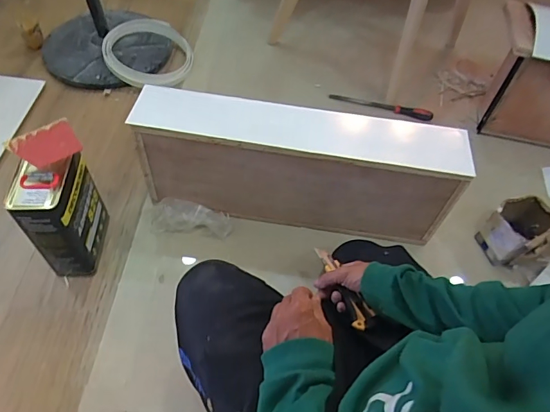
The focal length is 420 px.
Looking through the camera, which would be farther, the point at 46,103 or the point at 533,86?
the point at 46,103

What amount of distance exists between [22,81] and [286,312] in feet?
3.50

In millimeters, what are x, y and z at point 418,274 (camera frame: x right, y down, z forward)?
(195, 94, 572)

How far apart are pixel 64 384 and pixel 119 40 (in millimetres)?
920

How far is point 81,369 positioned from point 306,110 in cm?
65.1

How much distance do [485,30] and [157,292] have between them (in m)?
1.27

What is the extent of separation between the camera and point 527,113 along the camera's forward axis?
3.605 feet

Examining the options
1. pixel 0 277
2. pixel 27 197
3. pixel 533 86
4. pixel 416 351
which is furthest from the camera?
pixel 533 86

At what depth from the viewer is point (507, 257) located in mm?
899

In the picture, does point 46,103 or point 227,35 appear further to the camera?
point 227,35

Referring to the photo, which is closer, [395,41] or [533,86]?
[533,86]

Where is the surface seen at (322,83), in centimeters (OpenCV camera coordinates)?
(15.0, -38.8, 133.9)

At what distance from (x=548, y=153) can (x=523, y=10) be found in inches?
14.32

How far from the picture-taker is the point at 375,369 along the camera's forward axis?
440 millimetres

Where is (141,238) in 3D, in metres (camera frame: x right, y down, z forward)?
(-0.282, 0.068, 0.890)

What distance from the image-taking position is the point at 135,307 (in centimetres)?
81.7

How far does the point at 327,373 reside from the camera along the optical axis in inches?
18.73

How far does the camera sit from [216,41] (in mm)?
1339

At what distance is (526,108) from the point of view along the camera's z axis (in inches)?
42.60

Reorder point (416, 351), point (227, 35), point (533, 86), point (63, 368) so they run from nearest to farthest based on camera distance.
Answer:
1. point (416, 351)
2. point (63, 368)
3. point (533, 86)
4. point (227, 35)

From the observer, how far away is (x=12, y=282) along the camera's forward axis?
33.93 inches

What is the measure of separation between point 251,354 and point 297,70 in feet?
3.28

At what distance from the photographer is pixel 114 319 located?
801 millimetres
